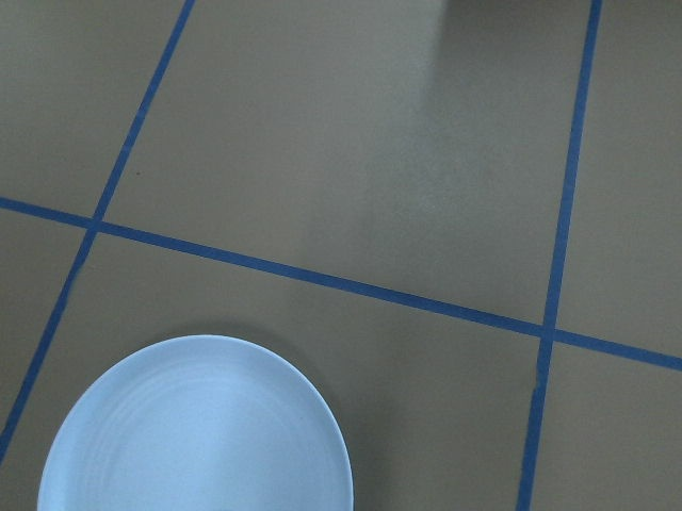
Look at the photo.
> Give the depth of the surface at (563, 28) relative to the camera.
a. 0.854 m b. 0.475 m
b
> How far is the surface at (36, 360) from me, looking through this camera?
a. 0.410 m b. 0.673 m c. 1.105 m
a
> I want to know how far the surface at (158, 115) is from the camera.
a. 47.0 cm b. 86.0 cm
a
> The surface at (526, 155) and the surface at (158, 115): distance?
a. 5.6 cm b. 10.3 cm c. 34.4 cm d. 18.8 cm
c
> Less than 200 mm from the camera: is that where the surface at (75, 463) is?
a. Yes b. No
b
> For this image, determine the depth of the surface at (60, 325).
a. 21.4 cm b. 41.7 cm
b
